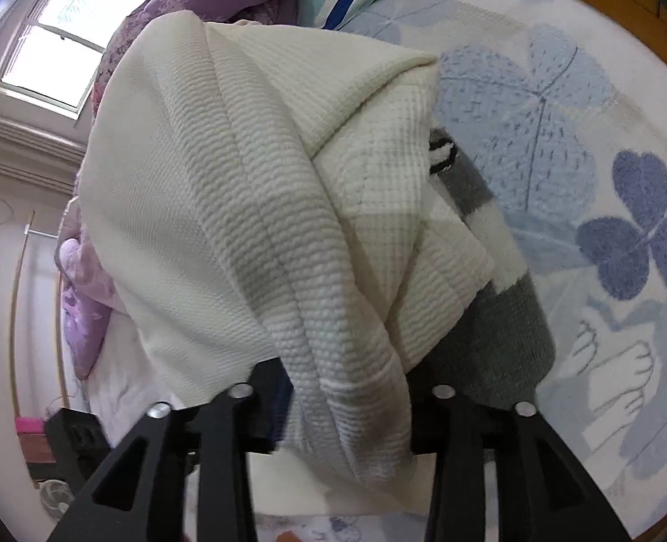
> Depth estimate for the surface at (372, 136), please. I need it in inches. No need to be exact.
Close to 3 in.
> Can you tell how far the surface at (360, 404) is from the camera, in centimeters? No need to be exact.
Somewhere near 7 cm.
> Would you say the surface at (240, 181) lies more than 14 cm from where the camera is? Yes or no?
no
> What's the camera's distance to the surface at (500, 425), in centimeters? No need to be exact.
About 6 cm from the camera.
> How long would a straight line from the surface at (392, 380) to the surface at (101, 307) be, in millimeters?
That's roughly 872 mm.
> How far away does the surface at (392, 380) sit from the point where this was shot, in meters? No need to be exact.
0.07 m from the camera.
